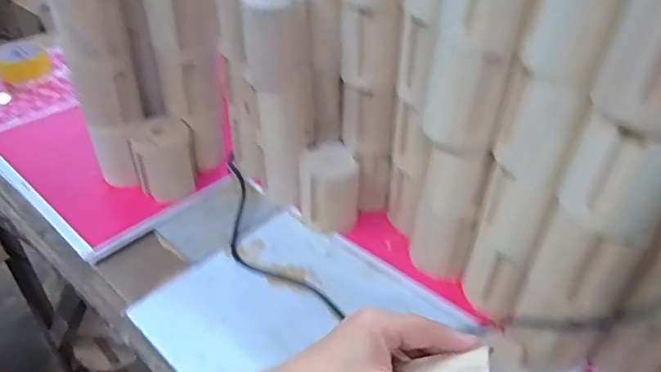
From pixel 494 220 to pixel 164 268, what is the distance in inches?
16.80

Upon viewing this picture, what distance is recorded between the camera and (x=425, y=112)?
495 mm

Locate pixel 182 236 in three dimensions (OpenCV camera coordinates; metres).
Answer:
(-0.208, 0.071, 0.668)

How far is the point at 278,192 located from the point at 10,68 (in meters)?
0.704

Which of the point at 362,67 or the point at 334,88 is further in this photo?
the point at 334,88

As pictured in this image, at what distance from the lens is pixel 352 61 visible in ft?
1.846

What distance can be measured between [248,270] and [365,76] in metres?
0.280

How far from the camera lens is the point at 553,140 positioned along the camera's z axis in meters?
0.404

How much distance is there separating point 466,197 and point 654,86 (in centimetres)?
23.6

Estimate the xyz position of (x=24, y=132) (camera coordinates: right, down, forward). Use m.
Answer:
(-0.575, -0.101, 0.892)

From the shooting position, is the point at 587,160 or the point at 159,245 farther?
the point at 159,245

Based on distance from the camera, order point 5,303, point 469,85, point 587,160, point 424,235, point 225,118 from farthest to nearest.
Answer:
point 5,303
point 225,118
point 424,235
point 469,85
point 587,160

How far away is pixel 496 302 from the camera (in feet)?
1.765

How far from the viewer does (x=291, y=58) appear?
571 mm

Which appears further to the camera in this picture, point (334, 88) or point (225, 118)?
point (225, 118)

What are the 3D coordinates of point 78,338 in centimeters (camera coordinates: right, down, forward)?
(-54.6, 33.0, 102.8)

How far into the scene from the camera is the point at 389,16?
1.689 feet

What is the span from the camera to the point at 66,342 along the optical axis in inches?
41.40

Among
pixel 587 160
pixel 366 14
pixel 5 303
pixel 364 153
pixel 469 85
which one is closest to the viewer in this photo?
pixel 587 160

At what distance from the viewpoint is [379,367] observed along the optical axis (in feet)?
0.913

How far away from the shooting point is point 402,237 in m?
0.656

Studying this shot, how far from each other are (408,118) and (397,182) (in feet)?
0.333

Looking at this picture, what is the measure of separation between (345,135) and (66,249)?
39.6 cm
